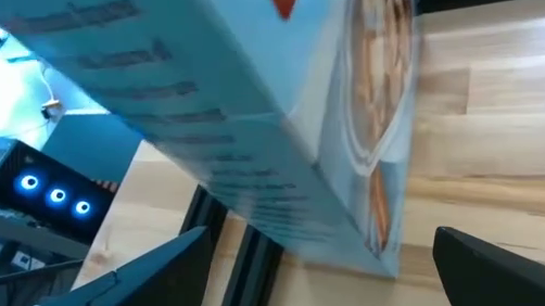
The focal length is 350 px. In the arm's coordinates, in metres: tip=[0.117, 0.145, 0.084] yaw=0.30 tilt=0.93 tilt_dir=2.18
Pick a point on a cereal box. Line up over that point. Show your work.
Cereal box: pixel (300, 123)
Spot straight below the gripper: (382, 301)
Gap right in the picture ≈ 0.006 m, after correcting for the viewing angle (in raw pixels, the point is left of the landing spot)
Gap up in the picture ≈ 0.018 m
Picture right, in the arm's axes = (cos(yaw), sin(yaw)) = (cos(0.30), sin(0.30)) = (0.955, 0.296)
Picture up, in the arm's axes = (-sin(yaw), cos(yaw)) = (-0.296, 0.955)
Move = gap right · picture right + gap up · picture up = 0.006 · (0.955, 0.296) + 0.018 · (-0.296, 0.955) = (0.000, 0.019) m
Goal = tip + move = (0.117, 0.145) + (0.000, 0.019) = (0.117, 0.164) m
Length of the move = √(0.000² + 0.019²) = 0.019 m
Already lined up (within 0.02 m)? 0.019 < 0.02, so yes
